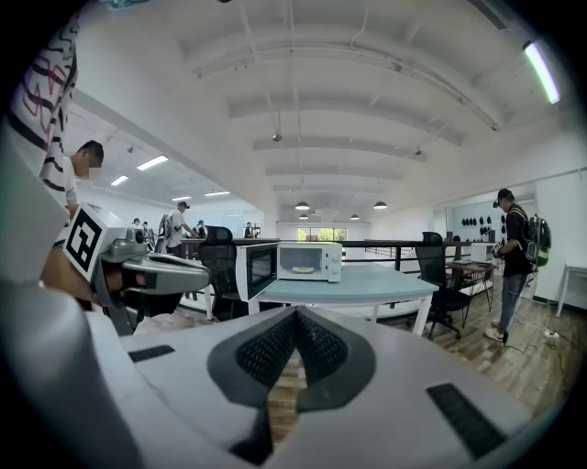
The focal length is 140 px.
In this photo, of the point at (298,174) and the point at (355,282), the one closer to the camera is the point at (355,282).
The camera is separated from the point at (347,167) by four hundred forty-six centimetres.
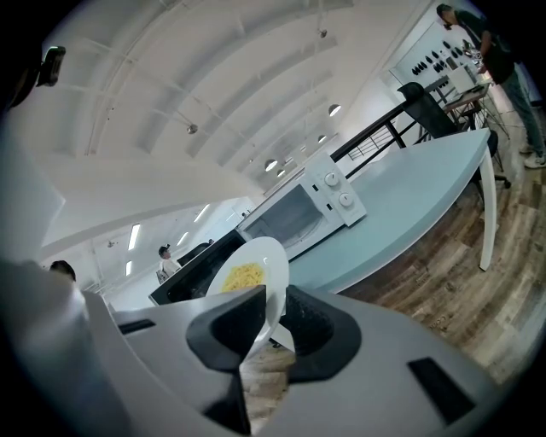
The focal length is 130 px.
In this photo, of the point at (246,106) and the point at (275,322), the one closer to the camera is the point at (275,322).
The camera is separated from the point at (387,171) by fifty-four centimetres.
